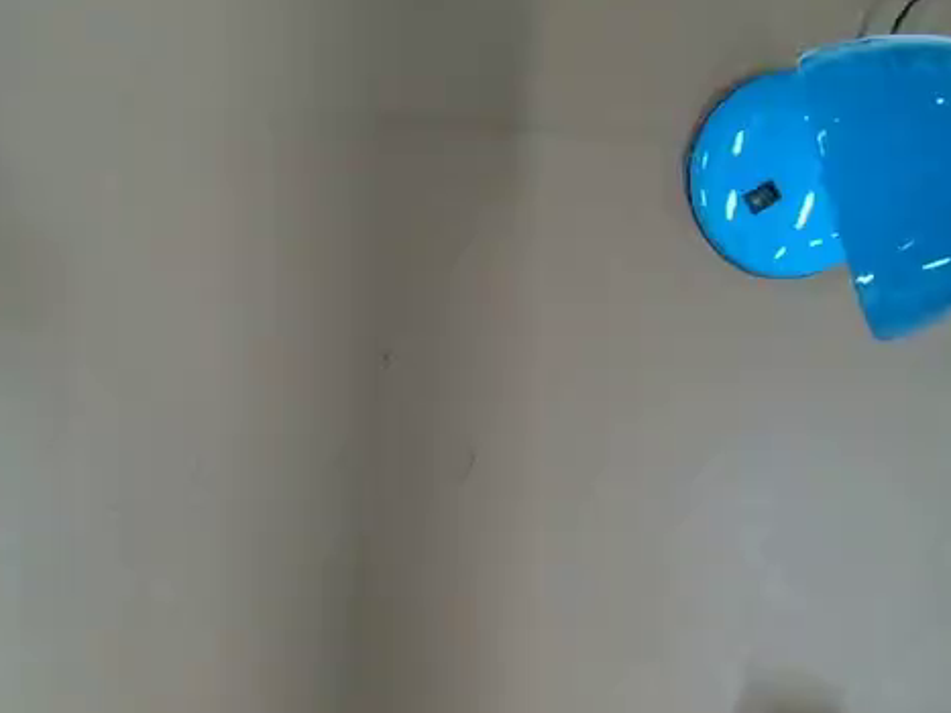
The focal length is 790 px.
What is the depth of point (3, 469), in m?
0.565
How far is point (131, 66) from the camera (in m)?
0.531
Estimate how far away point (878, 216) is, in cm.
24.8
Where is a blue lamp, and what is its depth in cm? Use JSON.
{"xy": [907, 159], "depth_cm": 24.4}
